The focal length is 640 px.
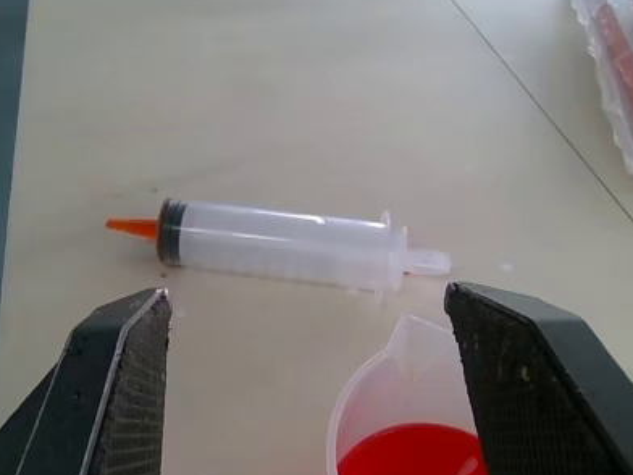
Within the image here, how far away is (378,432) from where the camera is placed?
0.22 m

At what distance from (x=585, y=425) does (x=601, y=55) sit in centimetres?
52.2

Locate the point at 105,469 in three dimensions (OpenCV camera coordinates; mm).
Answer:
(-21, 23, 60)

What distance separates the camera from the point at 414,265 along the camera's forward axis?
379mm

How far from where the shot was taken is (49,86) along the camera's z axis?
489 mm

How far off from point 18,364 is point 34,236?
3.71 inches

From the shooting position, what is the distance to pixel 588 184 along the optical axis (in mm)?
471

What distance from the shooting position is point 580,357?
72 millimetres

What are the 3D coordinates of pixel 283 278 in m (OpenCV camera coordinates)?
(-0.020, 0.025, 0.378)

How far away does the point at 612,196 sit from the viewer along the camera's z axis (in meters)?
0.47

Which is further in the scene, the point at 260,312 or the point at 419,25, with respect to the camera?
the point at 419,25

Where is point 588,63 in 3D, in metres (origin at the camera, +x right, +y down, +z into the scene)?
(0.232, -0.148, 0.574)

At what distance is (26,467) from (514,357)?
5.8cm

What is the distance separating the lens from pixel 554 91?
0.54m

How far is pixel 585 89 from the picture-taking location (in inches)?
21.61

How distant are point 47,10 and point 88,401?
578 mm

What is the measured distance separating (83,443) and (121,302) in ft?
0.10

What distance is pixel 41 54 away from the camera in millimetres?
514

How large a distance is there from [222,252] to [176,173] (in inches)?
3.94

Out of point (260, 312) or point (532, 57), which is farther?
point (532, 57)
